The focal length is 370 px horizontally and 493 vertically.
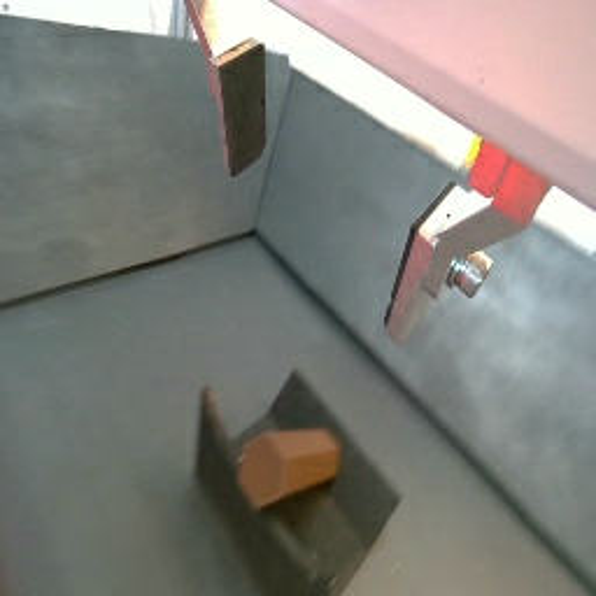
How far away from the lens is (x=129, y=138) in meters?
0.420

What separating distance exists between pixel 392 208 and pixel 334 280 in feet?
0.333

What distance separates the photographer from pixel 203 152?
1.579 feet

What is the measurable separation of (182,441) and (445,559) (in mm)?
227

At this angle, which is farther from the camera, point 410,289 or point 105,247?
point 105,247

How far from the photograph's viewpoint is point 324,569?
0.258 metres

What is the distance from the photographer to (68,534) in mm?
240

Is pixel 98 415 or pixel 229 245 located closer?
pixel 98 415

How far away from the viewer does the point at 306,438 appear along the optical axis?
257mm

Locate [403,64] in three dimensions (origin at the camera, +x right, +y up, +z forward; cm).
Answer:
(2.3, 3.6, 7.4)

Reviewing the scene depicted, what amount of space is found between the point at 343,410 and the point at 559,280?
0.813ft

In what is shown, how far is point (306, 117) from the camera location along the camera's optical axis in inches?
21.79

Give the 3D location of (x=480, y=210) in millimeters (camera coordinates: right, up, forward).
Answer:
(47, 17, 89)

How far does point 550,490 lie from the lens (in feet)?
1.083

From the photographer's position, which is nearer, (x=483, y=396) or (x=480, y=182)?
(x=480, y=182)

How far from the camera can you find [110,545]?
0.793 ft

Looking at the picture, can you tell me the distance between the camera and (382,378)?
1.348 feet

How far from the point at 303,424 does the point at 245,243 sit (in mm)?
258

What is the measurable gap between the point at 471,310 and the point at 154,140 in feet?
1.298

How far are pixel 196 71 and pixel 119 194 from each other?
0.172 meters

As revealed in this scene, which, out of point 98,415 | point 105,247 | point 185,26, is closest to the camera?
point 98,415

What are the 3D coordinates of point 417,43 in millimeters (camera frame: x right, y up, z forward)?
(25, 38, 71)

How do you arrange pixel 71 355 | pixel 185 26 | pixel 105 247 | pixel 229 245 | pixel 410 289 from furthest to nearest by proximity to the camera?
pixel 185 26 → pixel 229 245 → pixel 105 247 → pixel 71 355 → pixel 410 289
